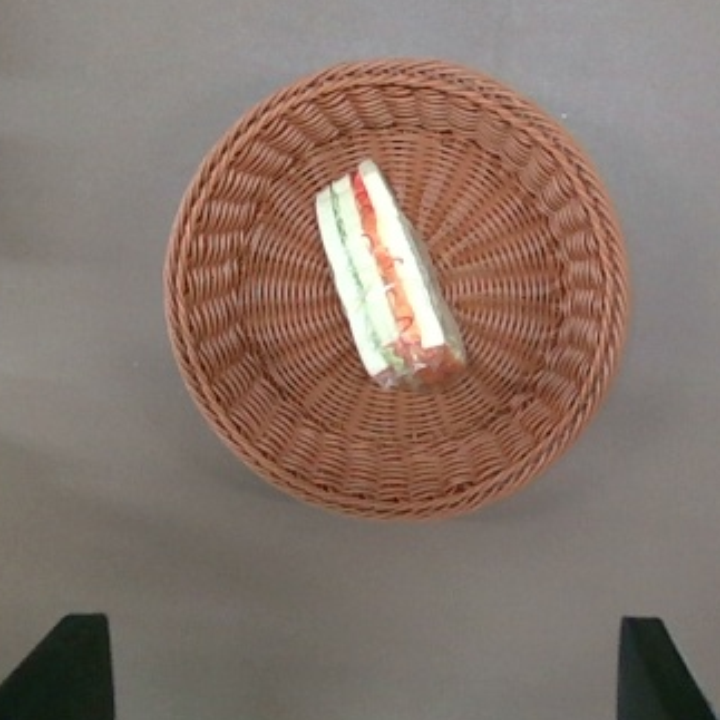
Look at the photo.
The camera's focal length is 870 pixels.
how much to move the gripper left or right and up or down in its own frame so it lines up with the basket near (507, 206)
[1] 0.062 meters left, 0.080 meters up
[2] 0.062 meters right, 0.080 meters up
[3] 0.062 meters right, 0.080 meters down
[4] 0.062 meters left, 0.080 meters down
[2]
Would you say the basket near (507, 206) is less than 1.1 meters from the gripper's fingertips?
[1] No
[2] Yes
[2]
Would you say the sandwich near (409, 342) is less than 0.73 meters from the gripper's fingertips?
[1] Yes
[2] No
[1]
